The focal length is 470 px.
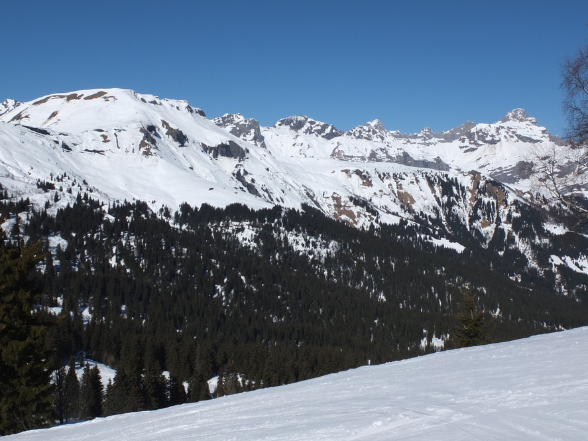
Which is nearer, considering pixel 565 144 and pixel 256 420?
pixel 256 420

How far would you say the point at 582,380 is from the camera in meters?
8.34

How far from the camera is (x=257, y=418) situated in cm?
981

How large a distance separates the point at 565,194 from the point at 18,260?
2247 cm

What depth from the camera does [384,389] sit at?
34.8 ft

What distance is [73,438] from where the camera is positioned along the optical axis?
11338mm

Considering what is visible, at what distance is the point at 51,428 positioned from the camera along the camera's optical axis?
14.9 meters

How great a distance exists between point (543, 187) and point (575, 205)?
3.81 ft

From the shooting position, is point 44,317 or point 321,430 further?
point 44,317

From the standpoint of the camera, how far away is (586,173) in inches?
628

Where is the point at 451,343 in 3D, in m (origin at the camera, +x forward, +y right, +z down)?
(43.78, 14.21, 11.16)

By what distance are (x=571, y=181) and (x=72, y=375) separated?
188 feet

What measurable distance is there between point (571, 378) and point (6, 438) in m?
14.9

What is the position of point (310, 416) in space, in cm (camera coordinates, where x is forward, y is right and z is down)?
(914, 30, 373)

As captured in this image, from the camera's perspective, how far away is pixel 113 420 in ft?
45.3

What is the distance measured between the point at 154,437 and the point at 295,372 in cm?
6573

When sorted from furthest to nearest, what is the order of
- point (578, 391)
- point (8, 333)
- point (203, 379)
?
point (203, 379) → point (8, 333) → point (578, 391)

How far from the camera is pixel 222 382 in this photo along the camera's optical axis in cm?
7443

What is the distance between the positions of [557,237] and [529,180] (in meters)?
2.52

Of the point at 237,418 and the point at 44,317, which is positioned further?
the point at 44,317

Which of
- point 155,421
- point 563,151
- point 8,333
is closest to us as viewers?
point 155,421

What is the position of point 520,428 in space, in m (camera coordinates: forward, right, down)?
(6.68, 3.09, 2.84)

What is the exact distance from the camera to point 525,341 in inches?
561
